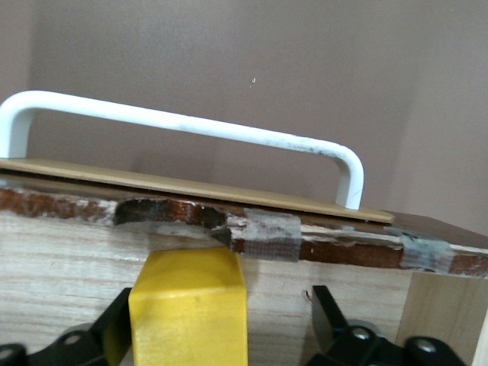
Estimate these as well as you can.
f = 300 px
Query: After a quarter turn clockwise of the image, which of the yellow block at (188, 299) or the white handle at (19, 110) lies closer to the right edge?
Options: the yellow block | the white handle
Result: the white handle
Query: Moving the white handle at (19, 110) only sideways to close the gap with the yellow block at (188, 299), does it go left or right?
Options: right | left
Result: right
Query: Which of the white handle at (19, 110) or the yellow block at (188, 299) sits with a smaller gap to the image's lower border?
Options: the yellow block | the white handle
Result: the yellow block
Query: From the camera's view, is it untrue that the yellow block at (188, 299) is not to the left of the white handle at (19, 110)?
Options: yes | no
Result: no
